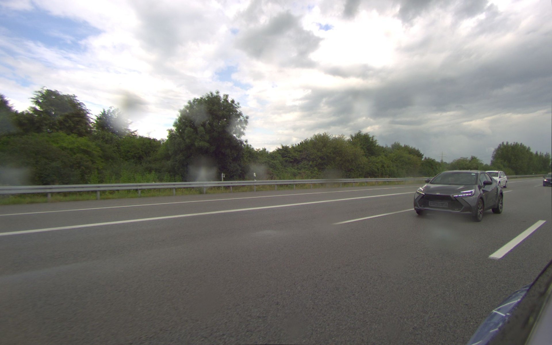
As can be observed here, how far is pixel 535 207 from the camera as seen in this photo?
11.5 m

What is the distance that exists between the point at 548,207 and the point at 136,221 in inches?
618

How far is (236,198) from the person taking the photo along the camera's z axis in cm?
1419

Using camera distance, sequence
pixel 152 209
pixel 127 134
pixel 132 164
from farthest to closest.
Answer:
pixel 127 134
pixel 132 164
pixel 152 209

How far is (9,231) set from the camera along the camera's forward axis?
6.63m

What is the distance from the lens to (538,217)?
8.95 meters

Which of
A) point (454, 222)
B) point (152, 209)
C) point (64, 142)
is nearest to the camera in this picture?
point (454, 222)

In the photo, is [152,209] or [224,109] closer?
[152,209]

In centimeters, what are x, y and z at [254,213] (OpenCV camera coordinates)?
(-60, 143, 966)

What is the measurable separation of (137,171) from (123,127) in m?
17.6

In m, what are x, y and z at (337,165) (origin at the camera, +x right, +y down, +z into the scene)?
(9.40, -0.54, 41.12)

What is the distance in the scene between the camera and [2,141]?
2263 centimetres

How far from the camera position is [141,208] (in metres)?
10.7

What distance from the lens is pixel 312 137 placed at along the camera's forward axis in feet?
147

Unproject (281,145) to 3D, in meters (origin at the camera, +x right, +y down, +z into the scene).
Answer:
(1.44, -3.57, 43.79)

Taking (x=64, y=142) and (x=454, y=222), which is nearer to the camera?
(x=454, y=222)

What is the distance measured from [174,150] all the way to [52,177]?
30.8 ft

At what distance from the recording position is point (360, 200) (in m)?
14.0

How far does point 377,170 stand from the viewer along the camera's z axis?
5008 cm

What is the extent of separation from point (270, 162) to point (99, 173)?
1951 centimetres

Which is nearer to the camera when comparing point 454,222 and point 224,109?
point 454,222

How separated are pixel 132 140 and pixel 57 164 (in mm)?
13207

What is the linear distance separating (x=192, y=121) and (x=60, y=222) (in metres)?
20.3
